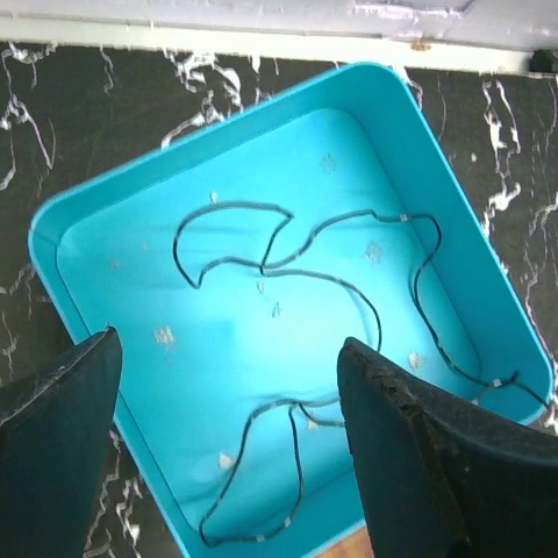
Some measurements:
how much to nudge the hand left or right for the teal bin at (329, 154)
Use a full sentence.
The side offset from the fingertips to the teal bin works out to 5.6 centimeters to the right.
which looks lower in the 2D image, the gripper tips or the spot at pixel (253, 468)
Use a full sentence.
In the 2D image, the spot at pixel (253, 468) appears lower than the gripper tips.
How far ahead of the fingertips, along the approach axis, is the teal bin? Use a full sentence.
For the fingertips to be even with the teal bin, the arm must advance 15.2 centimeters.
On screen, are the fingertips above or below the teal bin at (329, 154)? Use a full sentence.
The fingertips appear below the teal bin at (329, 154) in the photo.
